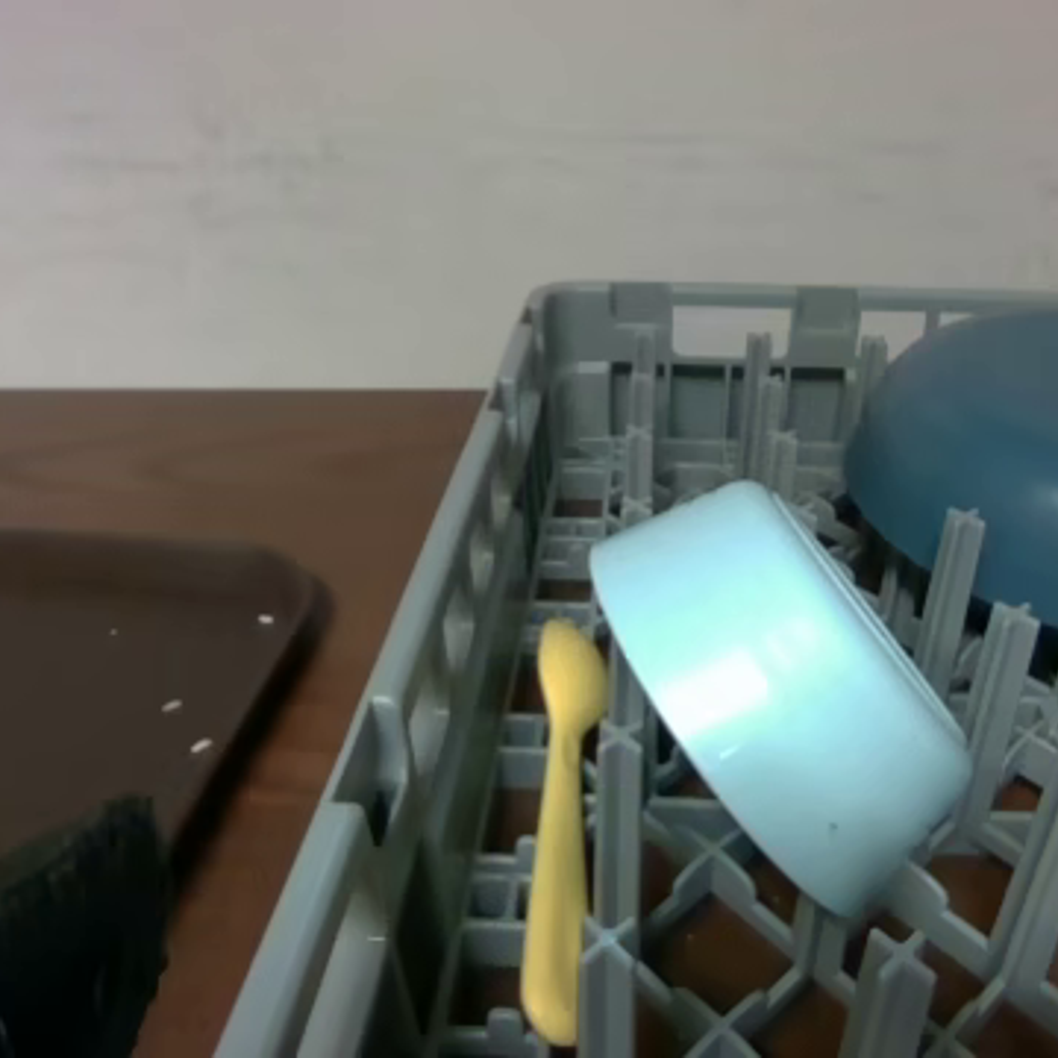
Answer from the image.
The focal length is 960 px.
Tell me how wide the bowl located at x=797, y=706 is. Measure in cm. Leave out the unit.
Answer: 5
